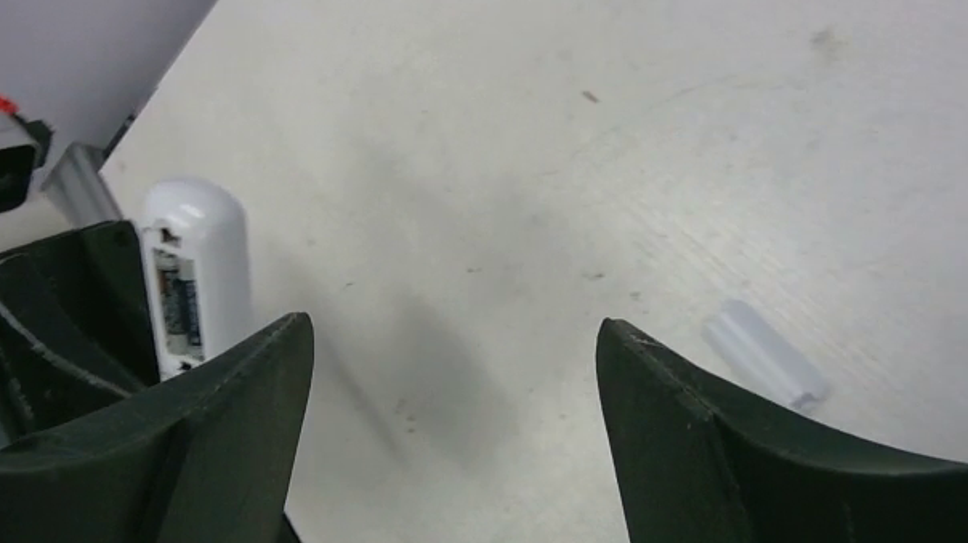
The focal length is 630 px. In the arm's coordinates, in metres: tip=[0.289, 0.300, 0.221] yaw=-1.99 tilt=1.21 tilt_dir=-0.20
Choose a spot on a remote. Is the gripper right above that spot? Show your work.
Remote: at (197, 269)
Spot straight below the gripper: (657, 387)
Error right in the picture ≈ -0.119 m
Error up in the picture ≈ 0.033 m
Picture right, in the arm's axes = (cos(yaw), sin(yaw)) = (cos(-1.99), sin(-1.99)) = (-0.407, -0.913)
Picture up, in the arm's axes = (-sin(yaw), cos(yaw)) = (0.913, -0.407)
Move = error right × picture right + error up × picture up = -0.119 × (-0.407, -0.913) + 0.033 × (0.913, -0.407) = (0.079, 0.095) m
New position = tip + move = (0.289, 0.300) + (0.079, 0.095) = (0.368, 0.395) m
Distance to move = √(0.079² + 0.095²) = 0.124 m
Lined up (within 0.02 m)? 0.124 ≥ 0.02, so no
